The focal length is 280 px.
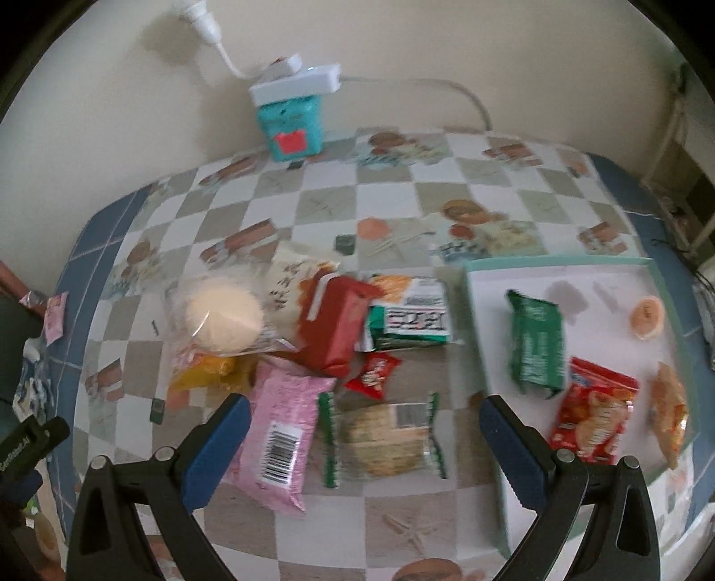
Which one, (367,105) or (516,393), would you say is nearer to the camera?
(516,393)

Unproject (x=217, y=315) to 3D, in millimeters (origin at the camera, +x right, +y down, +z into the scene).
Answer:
(-86, 0, 147)

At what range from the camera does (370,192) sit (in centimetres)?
28.1

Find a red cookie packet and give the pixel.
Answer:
[590,411]

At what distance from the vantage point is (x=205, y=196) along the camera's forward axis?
0.316m

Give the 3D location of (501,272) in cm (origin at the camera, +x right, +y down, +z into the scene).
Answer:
(11.7, -3.6, 20.9)

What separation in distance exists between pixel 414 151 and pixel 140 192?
0.503 meters

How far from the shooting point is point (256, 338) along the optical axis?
166mm

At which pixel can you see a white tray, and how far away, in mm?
[595, 286], 209 mm

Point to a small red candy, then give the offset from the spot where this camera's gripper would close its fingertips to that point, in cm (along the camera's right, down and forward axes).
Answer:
(373,369), offset (0.7, 0.0, 5.4)

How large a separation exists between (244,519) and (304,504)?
5.4 cm

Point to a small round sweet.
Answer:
(646, 315)

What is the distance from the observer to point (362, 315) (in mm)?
183

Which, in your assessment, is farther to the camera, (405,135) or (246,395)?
(405,135)

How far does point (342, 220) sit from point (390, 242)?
2.25 inches

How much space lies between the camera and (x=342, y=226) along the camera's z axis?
26.1cm

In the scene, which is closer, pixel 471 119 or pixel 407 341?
pixel 407 341

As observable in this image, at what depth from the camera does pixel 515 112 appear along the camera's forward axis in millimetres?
303

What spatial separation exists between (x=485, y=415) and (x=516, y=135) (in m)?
0.449

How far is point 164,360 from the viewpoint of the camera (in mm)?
213

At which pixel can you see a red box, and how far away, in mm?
[335, 322], 173 mm

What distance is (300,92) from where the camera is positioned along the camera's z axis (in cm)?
24.3

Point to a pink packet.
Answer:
[277, 429]
